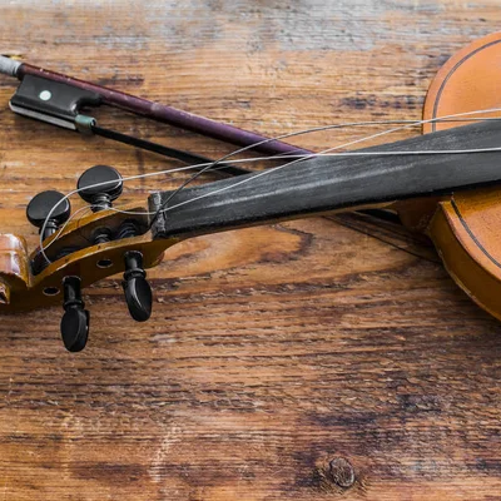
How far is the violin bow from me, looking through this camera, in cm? 63.2
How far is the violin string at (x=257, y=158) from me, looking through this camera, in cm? 59.3
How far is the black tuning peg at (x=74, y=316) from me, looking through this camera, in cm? 53.7
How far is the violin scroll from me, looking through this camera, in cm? 54.9
